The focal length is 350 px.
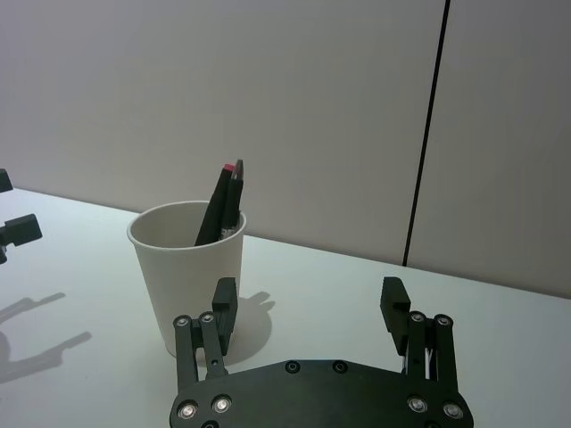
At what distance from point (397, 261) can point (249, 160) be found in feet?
0.755

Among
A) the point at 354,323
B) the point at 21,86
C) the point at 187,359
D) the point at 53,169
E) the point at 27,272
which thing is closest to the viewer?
the point at 187,359

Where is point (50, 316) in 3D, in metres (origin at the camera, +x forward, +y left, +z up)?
(0.337, 0.230, -0.099)

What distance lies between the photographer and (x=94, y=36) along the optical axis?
462 millimetres

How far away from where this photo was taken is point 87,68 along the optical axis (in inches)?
19.15

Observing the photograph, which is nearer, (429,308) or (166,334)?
(166,334)

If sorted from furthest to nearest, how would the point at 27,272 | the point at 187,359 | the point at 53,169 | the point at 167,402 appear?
the point at 53,169 → the point at 27,272 → the point at 167,402 → the point at 187,359

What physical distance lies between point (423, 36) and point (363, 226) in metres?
0.219

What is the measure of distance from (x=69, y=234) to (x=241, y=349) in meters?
0.334

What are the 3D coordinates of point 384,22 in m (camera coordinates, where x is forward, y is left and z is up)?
(0.347, -0.098, 0.191)

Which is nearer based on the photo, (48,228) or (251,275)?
(251,275)

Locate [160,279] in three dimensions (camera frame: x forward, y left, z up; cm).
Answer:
(24.9, 9.0, -4.7)

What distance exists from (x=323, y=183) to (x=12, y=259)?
39.5cm

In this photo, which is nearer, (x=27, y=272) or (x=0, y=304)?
(x=0, y=304)

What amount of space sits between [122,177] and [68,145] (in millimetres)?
110

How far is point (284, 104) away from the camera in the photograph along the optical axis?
415mm

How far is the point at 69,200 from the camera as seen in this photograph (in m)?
0.592

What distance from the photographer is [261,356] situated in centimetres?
30.1

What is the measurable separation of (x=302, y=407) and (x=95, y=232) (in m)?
0.478

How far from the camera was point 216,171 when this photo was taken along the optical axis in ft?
1.589

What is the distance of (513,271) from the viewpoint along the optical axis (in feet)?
1.313

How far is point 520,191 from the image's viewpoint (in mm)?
364

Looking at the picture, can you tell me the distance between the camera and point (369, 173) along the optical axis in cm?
41.2
